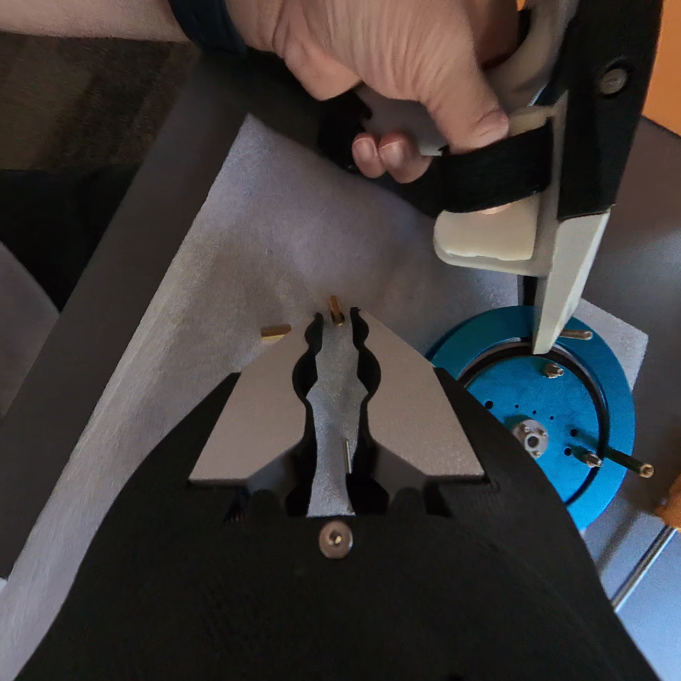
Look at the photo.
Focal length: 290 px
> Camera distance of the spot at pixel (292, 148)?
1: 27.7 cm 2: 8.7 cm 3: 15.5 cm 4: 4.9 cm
3
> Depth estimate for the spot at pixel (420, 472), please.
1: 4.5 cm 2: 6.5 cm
2
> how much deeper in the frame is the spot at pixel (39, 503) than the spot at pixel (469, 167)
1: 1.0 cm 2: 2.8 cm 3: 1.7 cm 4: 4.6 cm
2
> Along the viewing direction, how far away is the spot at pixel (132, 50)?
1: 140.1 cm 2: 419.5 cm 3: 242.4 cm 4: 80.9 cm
4
